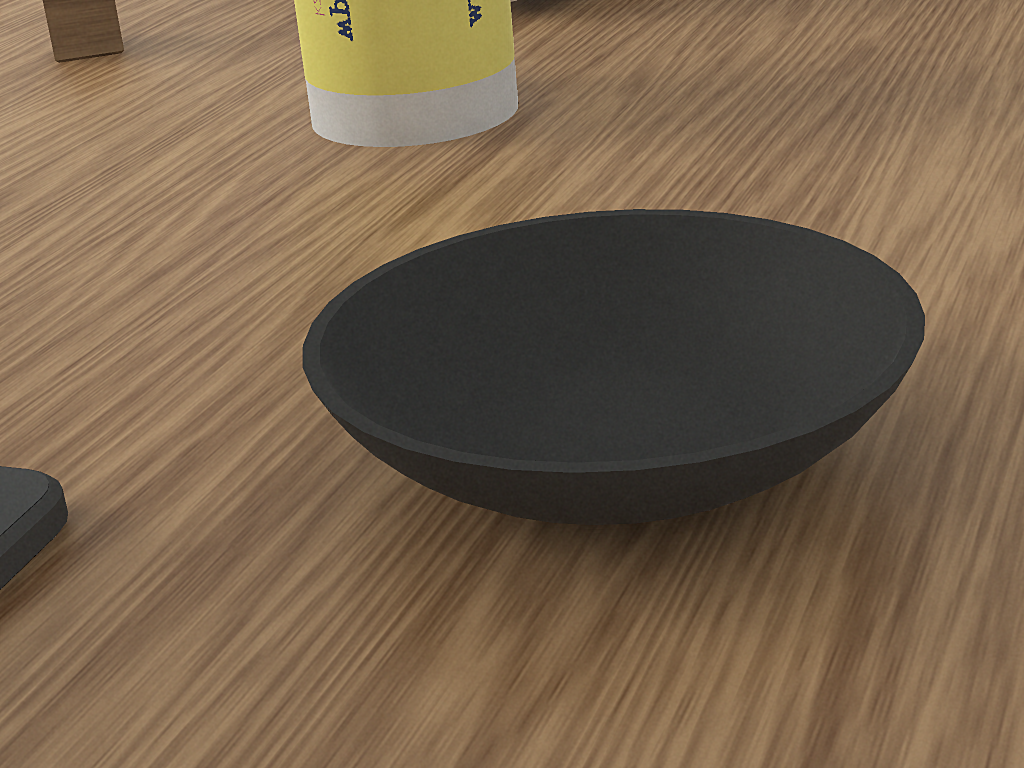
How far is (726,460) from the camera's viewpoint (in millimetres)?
245

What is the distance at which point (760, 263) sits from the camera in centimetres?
32.5

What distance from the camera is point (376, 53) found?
457mm

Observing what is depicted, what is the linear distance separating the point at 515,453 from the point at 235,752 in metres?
0.083

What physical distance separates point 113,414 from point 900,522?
0.509 ft

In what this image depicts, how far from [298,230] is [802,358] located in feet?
0.508

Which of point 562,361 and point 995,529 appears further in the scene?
point 562,361

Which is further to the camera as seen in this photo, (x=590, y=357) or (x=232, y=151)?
(x=232, y=151)

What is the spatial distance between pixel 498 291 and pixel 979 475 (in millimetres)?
101

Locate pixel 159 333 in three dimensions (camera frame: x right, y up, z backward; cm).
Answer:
(-7.7, 1.1, -36.5)

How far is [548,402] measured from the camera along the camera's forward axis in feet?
1.022

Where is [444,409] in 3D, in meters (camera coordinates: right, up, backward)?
(-0.012, -0.005, -0.309)

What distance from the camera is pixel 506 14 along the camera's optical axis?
0.474m

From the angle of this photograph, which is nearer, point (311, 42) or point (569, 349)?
point (569, 349)

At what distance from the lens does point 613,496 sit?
0.817 feet

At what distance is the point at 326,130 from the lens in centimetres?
47.9

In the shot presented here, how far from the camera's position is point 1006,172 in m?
0.412

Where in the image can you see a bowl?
(614, 360)
